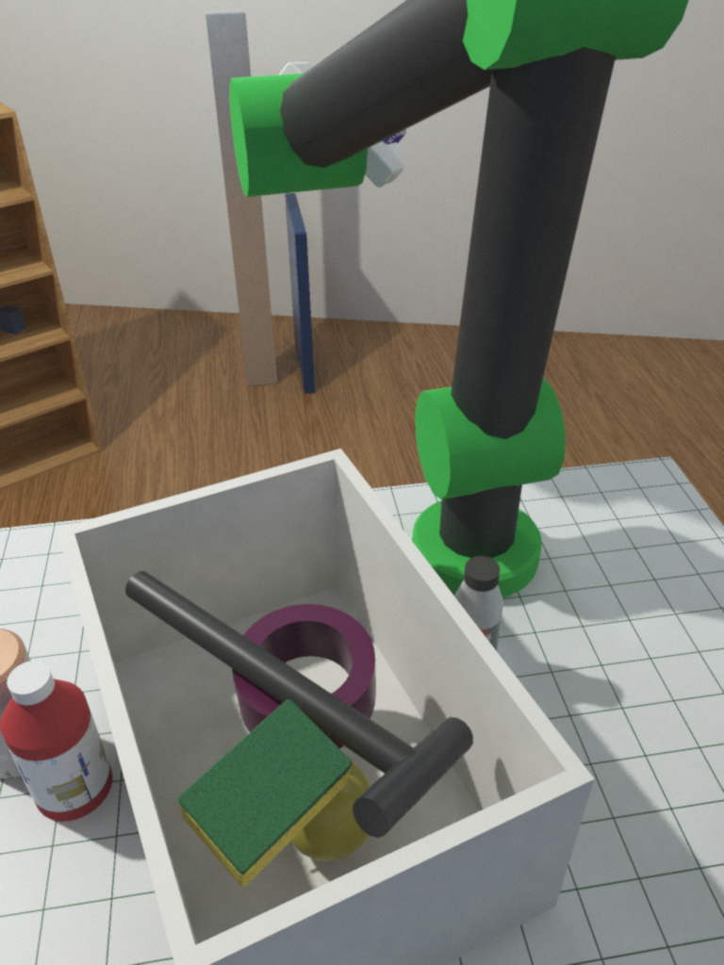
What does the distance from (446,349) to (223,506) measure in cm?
252.6

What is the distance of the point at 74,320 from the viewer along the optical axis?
337.2 cm

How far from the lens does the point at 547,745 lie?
20.49 inches

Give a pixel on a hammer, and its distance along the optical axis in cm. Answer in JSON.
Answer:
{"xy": [320, 709], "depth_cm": 57.4}

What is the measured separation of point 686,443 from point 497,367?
218.9 cm

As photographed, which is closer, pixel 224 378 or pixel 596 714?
pixel 596 714

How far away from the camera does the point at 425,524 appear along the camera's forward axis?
889 mm

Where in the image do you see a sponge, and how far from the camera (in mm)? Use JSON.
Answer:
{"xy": [265, 791], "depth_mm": 525}

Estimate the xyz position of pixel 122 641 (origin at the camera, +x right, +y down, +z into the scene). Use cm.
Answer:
(-22.7, 15.0, 77.4)

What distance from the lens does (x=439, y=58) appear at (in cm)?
57.7

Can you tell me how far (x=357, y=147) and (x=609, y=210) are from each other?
2497 millimetres

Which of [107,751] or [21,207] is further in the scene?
[21,207]

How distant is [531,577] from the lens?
85.9 cm

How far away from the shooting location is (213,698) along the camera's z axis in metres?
0.752

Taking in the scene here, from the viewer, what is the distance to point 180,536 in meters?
0.732

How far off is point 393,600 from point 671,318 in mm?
2818

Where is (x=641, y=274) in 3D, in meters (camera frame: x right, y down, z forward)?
(1.050, -0.781, 3.078)

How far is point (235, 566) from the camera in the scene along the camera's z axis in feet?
2.566

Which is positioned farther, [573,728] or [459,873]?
[573,728]
